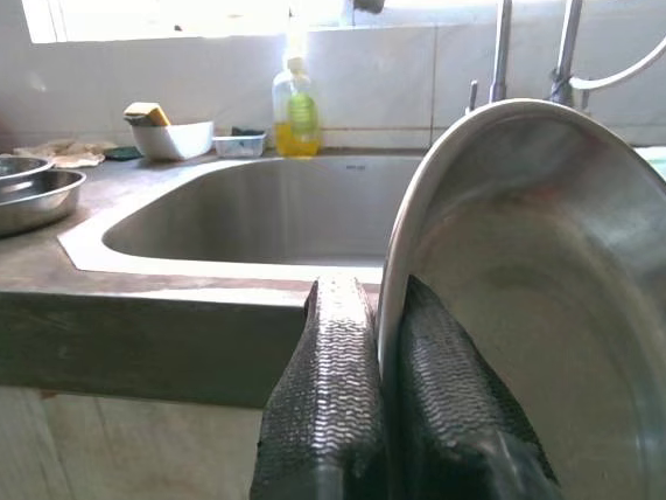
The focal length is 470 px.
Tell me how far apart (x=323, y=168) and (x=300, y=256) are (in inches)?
5.65

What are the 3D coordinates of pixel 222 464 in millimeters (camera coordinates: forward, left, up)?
(353, 83, -160)

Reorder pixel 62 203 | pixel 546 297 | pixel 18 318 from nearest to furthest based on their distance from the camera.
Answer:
pixel 546 297, pixel 18 318, pixel 62 203

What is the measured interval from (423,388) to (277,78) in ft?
2.32

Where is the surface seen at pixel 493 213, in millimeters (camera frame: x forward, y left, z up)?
(154, -52, 12)

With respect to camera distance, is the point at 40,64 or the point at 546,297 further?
the point at 40,64

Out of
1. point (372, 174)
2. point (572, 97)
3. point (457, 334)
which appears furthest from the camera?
point (372, 174)

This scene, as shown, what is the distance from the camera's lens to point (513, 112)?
122 millimetres

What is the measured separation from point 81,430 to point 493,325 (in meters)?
0.35

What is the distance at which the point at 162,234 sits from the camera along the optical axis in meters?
0.53

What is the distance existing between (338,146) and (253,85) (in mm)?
168

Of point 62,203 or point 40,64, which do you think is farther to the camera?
point 40,64

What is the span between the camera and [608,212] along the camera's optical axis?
163mm

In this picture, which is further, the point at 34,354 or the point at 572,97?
the point at 572,97

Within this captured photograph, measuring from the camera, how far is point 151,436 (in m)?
0.35

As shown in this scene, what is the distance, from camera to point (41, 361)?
32.1 cm

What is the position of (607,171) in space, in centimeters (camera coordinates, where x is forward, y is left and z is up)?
(15.5, -8.9, 2.6)

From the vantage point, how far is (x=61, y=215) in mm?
439

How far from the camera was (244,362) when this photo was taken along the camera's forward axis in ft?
0.96

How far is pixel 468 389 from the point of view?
0.208ft

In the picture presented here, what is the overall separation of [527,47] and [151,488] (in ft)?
2.34

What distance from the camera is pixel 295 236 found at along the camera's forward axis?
2.481 feet
